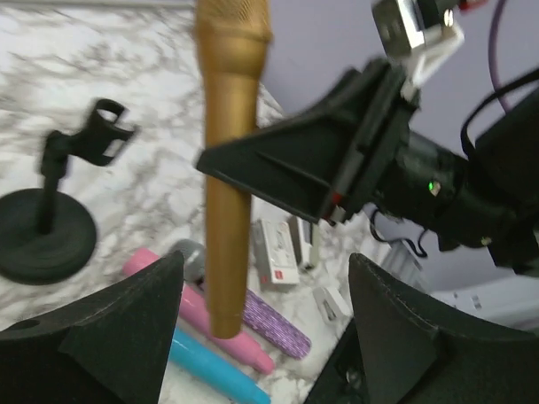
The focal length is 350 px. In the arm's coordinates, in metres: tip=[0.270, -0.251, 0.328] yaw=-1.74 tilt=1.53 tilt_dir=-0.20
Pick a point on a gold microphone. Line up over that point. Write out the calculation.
Gold microphone: pixel (234, 35)
Where the gripper would land: (96, 386)
Error right in the image ≈ -0.038 m, ignoring height (the point only appears right of the landing spot because of the viewpoint)
Error up in the image ≈ 0.118 m
Image right, in the arm's axes = (cos(yaw), sin(yaw)) = (cos(-1.74), sin(-1.74)) = (-0.168, -0.986)
Image up, in the arm's axes = (-sin(yaw), cos(yaw)) = (0.986, -0.168)
Move = error right × image right + error up × image up = -0.038 × (-0.168, -0.986) + 0.118 × (0.986, -0.168) = (0.123, 0.018) m
Target = tip + move = (0.270, -0.251) + (0.123, 0.018) = (0.393, -0.233) m
Length of the move = √(0.123² + 0.018²) = 0.124 m
Lined up before the move (within 0.02 m)? 0.124 ≥ 0.02, so no
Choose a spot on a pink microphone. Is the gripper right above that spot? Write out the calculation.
Pink microphone: pixel (241, 347)
Where the gripper would land: (96, 386)
Error right in the image ≈ 0.150 m
Error up in the image ≈ 0.059 m
Image right, in the arm's axes = (cos(yaw), sin(yaw)) = (cos(-1.74), sin(-1.74)) = (-0.168, -0.986)
Image up, in the arm's axes = (-sin(yaw), cos(yaw)) = (0.986, -0.168)
Move = error right × image right + error up × image up = 0.150 × (-0.168, -0.986) + 0.059 × (0.986, -0.168) = (0.033, -0.158) m
Target = tip + move = (0.270, -0.251) + (0.033, -0.158) = (0.303, -0.409) m
Length of the move = √(0.033² + (-0.158)²) = 0.161 m
Lined up (within 0.02 m)? 0.161 ≥ 0.02, so no
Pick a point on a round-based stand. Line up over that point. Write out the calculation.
Round-based stand: pixel (31, 257)
Where the gripper would land: (96, 386)
Error right in the image ≈ -0.102 m
Error up in the image ≈ 0.107 m
Image right, in the arm's axes = (cos(yaw), sin(yaw)) = (cos(-1.74), sin(-1.74)) = (-0.168, -0.986)
Image up, in the arm's axes = (-sin(yaw), cos(yaw)) = (0.986, -0.168)
Move = error right × image right + error up × image up = -0.102 × (-0.168, -0.986) + 0.107 × (0.986, -0.168) = (0.123, 0.083) m
Target = tip + move = (0.270, -0.251) + (0.123, 0.083) = (0.393, -0.168) m
Length of the move = √(0.123² + 0.083²) = 0.148 m
Lined up before the move (within 0.02 m)? 0.148 ≥ 0.02, so no
